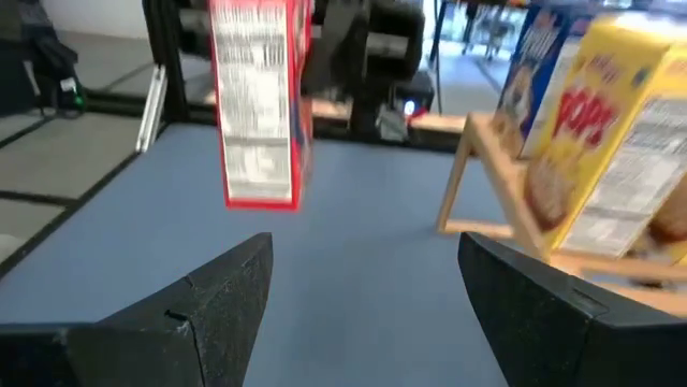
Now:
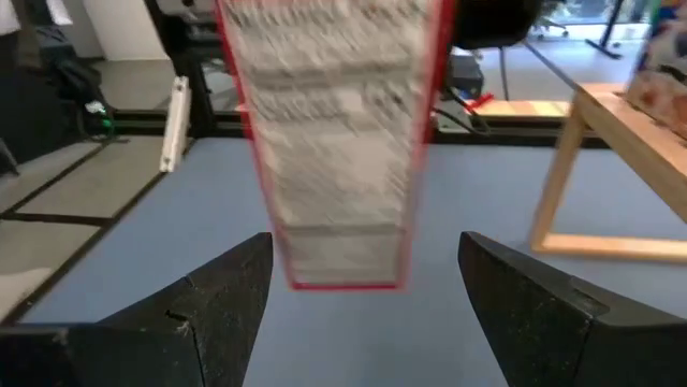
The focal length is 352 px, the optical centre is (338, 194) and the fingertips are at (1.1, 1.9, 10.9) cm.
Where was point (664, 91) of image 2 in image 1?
[506, 126]
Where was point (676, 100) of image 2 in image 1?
[511, 133]
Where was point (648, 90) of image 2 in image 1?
[500, 123]
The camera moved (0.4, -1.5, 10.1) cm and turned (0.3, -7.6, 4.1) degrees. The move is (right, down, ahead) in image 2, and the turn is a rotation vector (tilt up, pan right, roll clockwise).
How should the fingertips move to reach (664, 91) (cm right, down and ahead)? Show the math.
Same point in image 1: (506, 126)
Lens distortion: small
Corrected for the turn = (506, 126) rotated by (-0.3, 7.6, -4.1) degrees = (561, 108)
Disparity in x = 561 - 664 = -103 px
Pixels from centre = 561 - 338 = 223 px
Depth = (focal length · move right - pixels from centre · move ahead) / disparity = (352 · 0.4 - 223 · 10.1) / (-103) = (140.8 - 2252.3) / (-103) = -2111.5 / (-103) = 20.5 cm
Right of the camera ≈ 19.3 cm
Down from the camera ≈ -6.0 cm
Offset = (right, down, depth) - fingertips = (19.3, -6.0, 20.5) - (1.1, 1.9, 10.9) = (18.2, -7.9, 9.6) cm
Between the fingers? no
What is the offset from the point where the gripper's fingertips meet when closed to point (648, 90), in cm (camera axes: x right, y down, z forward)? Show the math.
Same point in image 1: (500, 123)
Lens distortion: small
Corrected for the turn = (500, 123) rotated by (-0.3, 7.6, -4.1) degrees = (554, 106)
Disparity in x = 554 - 648 = -94 px
Pixels from centre = 554 - 338 = 216 px
Depth = (focal length · move right - pixels from centre · move ahead) / disparity = (352 · 0.4 - 216 · 10.1) / (-94) = (140.8 - 2181.6) / (-94) = -2040.8 / (-94) = 21.7 cm
Right of the camera ≈ 19.4 cm
Down from the camera ≈ -6.5 cm
Offset = (right, down, depth) - fingertips = (19.4, -6.5, 21.7) - (1.1, 1.9, 10.9) = (18.3, -8.4, 10.8) cm
Between the fingers? no
